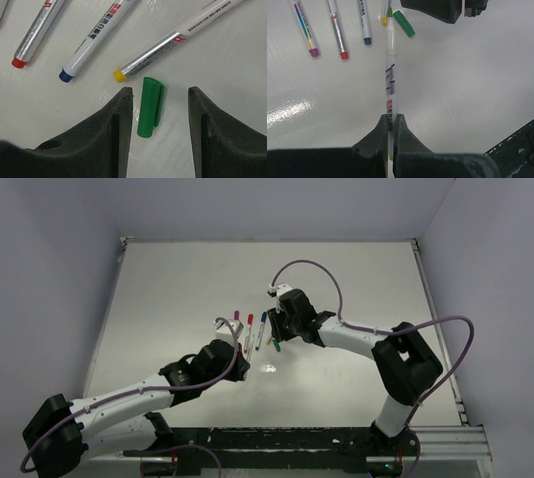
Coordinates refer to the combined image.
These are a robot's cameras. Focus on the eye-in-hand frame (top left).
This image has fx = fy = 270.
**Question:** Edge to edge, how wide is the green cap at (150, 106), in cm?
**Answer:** 1.5 cm

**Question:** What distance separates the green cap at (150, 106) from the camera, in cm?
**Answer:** 18.3 cm

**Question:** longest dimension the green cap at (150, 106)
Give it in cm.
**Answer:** 4.2 cm

